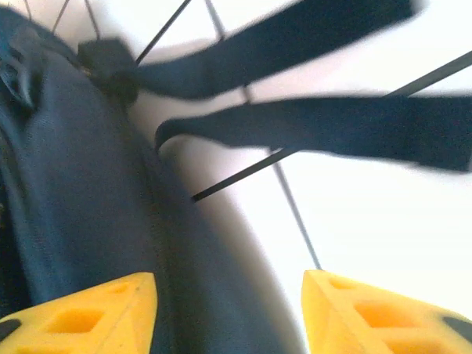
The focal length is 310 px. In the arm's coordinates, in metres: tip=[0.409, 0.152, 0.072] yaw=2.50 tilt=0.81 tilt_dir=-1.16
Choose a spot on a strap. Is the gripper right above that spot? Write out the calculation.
Strap: at (345, 11)
Spot straight below the gripper: (318, 239)
Error right in the picture ~ 0.012 m
Error up in the picture ~ 0.093 m
Picture right, in the arm's axes = (cos(yaw), sin(yaw)) = (cos(2.50), sin(2.50)) = (-0.801, 0.598)
Picture up, in the arm's axes = (-sin(yaw), cos(yaw)) = (-0.598, -0.801)
Move = error right * picture right + error up * picture up = 0.012 * (-0.801, 0.598) + 0.093 * (-0.598, -0.801) = (-0.065, -0.067) m
New position = tip + move = (0.409, 0.152) + (-0.065, -0.067) = (0.344, 0.085) m
Distance to move = sqrt((-0.065)**2 + (-0.067)**2) = 0.093 m
Lined up (within 0.02 m)? 0.093 >= 0.02, so no
